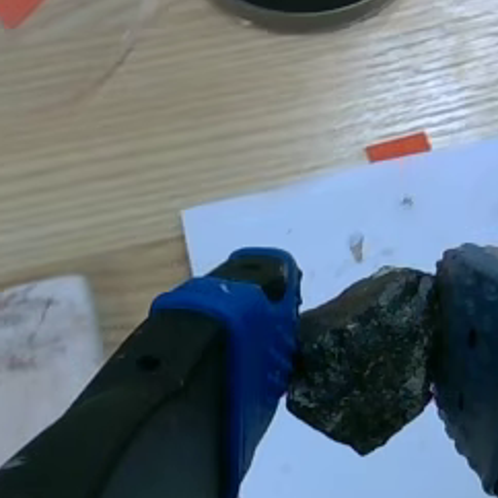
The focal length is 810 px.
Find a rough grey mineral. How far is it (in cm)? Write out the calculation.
Position in the image: (361, 381)
Endpoints: (357, 451), (364, 280)
Span in the image = sqrt((364 - 357)^2 + (451 - 280)^2) = 171 px
Actual span: about 3.0 cm
Depth = focal length * actual span / span in the image = 810 * 3.0 / 171 = 14.2 cm
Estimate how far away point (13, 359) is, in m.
0.24
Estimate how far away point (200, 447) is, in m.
0.11
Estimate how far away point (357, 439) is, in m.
0.14
